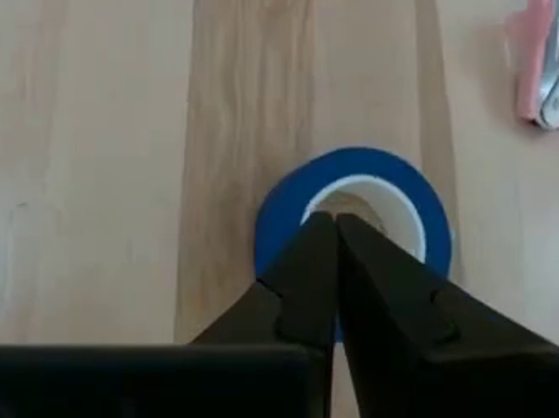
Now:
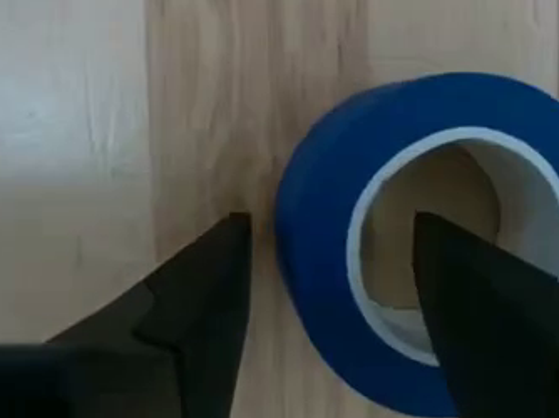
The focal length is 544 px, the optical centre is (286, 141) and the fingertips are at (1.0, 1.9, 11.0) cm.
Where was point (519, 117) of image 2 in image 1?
[393, 173]
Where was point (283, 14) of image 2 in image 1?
[265, 114]
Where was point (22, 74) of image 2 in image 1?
[112, 136]
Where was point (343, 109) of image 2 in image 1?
[296, 169]
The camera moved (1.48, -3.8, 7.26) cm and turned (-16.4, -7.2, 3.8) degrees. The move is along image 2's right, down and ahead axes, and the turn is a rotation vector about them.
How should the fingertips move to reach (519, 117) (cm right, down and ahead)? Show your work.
In image 1: (393, 173)
Lens distortion: small
Without the rotation = (393, 173) rotated by (16.4, 7.2, -3.8) degrees = (467, 3)
Disparity in y = 3 - 117 = -114 px
Pixels from centre = 3 - 141 = -138 px
Depth = (focal length * move down - pixels from centre * move ahead) / disparity = (544 * (-3.8) - (-138) * 7.26) / (-114) = (-2067.2 - (-1001.88)) / (-114) = -1065.32 / (-114) = 9.3 cm
Right of the camera = (x - centre x) * depth / focal length = (519 - 286) * 9.3 / 544 = 4.0 cm
Down from the camera = (y - centre y) * depth / focal length = (117 - 141) * 9.3 / 544 = -0.4 cm
Offset = (right, down, depth) - fingertips = (4.0, -0.4, 9.3) - (1.0, 1.9, 11.0) = (3.0, -2.3, -1.7) cm
Between the fingers? no
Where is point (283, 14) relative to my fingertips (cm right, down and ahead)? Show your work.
In image 1: (265, 114)
Lens distortion: small
Without the rotation = (265, 114) rotated by (16.4, 7.2, -3.8) degrees = (327, -50)
Disparity in y = -50 - 14 = -64 px
Pixels from centre = -50 - 141 = -191 px
Depth = (focal length * move down - pixels from centre * move ahead) / disparity = (544 * (-3.8) - (-191) * 7.26) / (-64) = (-2067.2 - (-1386.66)) / (-64) = -680.54 / (-64) = 10.6 cm
Right of the camera = (x - centre x) * depth / focal length = (283 - 286) * 10.6 / 544 = -0.1 cm
Down from the camera = (y - centre y) * depth / focal length = (14 - 141) * 10.6 / 544 = -2.5 cm
Offset = (right, down, depth) - fingertips = (-0.1, -2.5, 10.6) - (1.0, 1.9, 11.0) = (-1.1, -4.4, -0.4) cm
Between the fingers? no
